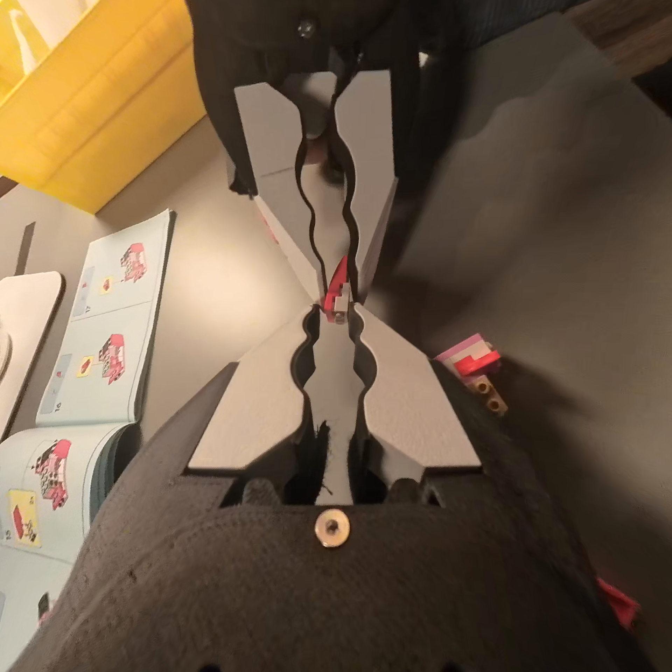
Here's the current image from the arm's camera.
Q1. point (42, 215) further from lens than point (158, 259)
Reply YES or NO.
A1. YES

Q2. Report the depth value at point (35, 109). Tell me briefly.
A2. Depth: 23.5 cm.

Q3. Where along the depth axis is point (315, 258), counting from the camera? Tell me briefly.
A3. Around 13.4 cm.

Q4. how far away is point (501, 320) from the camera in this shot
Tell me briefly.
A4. Close to 14.4 cm.

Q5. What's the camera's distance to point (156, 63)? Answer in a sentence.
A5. It's about 24.8 cm away.

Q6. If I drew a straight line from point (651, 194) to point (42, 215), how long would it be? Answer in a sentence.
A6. It's about 61.3 cm.

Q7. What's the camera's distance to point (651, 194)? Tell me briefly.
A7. 13.5 cm, roughly.

